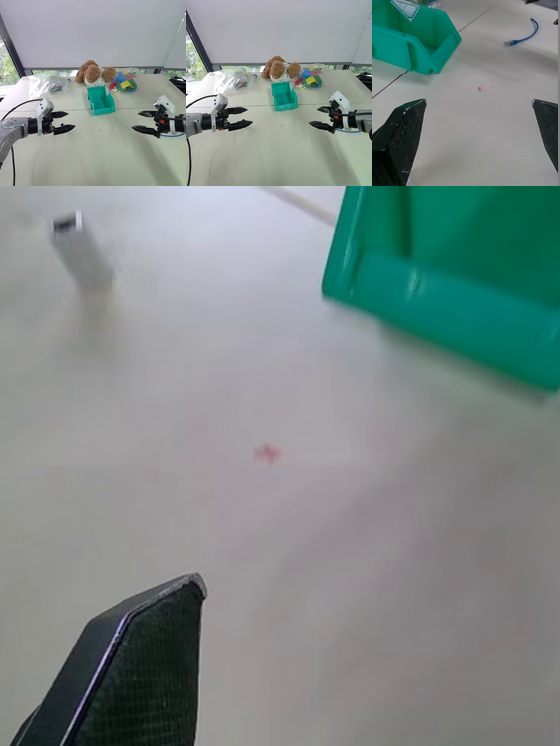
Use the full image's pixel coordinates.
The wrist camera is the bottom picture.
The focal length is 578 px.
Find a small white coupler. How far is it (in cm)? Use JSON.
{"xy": [80, 252], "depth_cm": 30.9}
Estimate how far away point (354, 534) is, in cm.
23.3
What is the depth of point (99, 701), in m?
0.066
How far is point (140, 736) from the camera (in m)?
0.073
